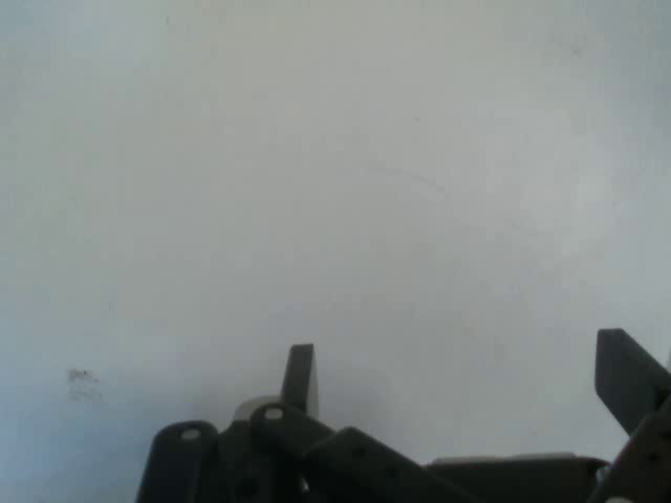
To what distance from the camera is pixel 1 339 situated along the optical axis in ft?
1.043
